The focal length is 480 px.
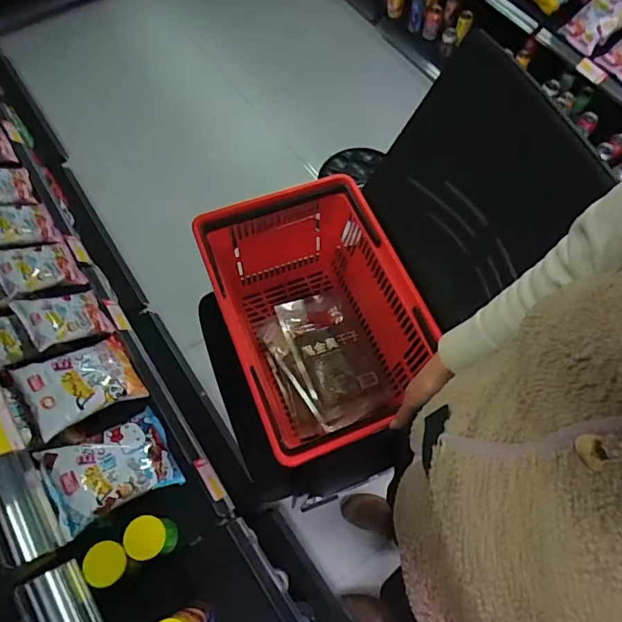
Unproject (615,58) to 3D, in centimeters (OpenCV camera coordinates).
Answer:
(94.3, -78.2, 149.0)

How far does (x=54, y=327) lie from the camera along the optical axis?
3.250 ft

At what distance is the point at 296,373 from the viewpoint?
3.164ft

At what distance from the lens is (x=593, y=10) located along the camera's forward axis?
144.6 cm

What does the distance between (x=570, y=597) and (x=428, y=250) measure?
2.342 feet

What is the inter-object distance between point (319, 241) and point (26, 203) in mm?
718

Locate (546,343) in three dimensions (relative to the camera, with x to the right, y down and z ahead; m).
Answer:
(0.141, 0.019, 0.288)

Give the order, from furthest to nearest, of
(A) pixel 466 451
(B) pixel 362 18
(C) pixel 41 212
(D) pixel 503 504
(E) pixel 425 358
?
(B) pixel 362 18 > (C) pixel 41 212 > (E) pixel 425 358 > (A) pixel 466 451 > (D) pixel 503 504

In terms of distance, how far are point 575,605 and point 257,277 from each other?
2.948ft

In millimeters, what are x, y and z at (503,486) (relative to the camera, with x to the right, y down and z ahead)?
(124, 113, 309)

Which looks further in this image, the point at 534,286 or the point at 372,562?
the point at 372,562

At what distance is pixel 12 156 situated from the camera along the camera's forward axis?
1.220 metres

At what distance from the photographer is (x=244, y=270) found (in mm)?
1037

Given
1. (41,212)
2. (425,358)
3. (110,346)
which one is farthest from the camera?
(41,212)

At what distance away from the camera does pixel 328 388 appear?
0.941 metres

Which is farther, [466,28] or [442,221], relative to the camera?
[466,28]

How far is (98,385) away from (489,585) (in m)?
0.846

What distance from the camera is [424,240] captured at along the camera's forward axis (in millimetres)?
886

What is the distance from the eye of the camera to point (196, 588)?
89.8 centimetres

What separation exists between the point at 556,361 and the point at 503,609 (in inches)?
5.92

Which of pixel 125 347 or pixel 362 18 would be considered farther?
pixel 362 18

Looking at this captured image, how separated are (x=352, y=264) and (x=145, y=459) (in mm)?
556

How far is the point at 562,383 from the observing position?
0.264m
